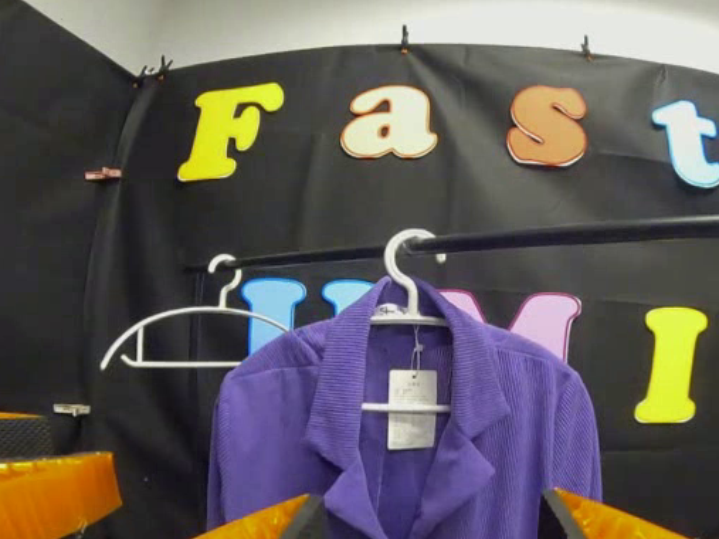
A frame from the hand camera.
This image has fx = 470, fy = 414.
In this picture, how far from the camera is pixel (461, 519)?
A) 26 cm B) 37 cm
B
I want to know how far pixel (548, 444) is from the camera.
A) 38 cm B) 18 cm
A
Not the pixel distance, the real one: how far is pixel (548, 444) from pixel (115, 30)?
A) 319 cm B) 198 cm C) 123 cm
B
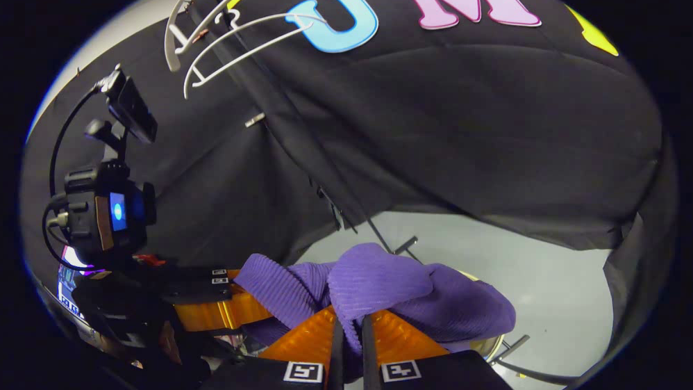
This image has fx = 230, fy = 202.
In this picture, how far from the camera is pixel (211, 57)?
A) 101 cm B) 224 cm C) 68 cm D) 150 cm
C
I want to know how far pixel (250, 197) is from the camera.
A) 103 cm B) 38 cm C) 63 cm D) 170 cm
A
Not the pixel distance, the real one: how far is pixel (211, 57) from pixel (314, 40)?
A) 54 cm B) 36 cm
A
